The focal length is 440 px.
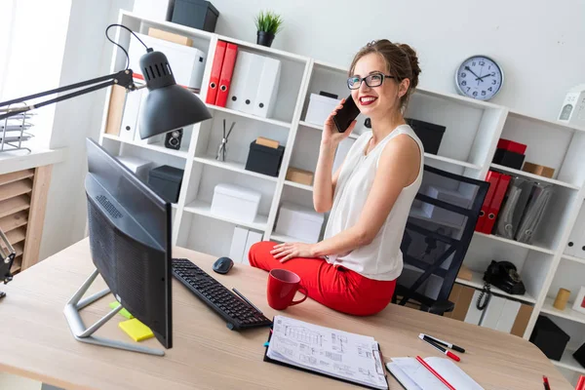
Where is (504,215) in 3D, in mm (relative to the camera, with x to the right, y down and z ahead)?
(1269, 125, 2646)

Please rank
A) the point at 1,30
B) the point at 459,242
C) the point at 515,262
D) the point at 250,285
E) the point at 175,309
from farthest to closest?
1. the point at 515,262
2. the point at 1,30
3. the point at 459,242
4. the point at 250,285
5. the point at 175,309

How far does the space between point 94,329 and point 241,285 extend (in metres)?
0.50

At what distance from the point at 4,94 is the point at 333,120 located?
190cm

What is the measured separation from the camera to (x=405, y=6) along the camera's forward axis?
9.02 feet

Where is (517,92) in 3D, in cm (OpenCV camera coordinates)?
(143, -66, 282)

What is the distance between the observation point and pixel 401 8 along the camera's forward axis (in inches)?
108

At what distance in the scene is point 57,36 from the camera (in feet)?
8.13

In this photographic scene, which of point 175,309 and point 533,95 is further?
point 533,95

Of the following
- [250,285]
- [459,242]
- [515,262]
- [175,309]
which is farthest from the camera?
[515,262]

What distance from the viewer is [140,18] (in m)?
2.57

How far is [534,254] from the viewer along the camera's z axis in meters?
2.86

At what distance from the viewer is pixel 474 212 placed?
1961 mm

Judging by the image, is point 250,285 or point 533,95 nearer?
point 250,285

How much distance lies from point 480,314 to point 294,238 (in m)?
1.24

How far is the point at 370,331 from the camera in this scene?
126 centimetres

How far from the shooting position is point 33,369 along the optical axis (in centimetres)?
81

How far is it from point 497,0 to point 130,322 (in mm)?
2809

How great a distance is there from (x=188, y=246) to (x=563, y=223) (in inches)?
95.2

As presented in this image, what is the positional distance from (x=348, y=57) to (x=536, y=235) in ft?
5.54

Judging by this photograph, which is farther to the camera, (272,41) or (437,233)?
(272,41)

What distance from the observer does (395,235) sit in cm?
162

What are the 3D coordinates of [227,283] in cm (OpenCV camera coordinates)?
(-20, 27, 134)
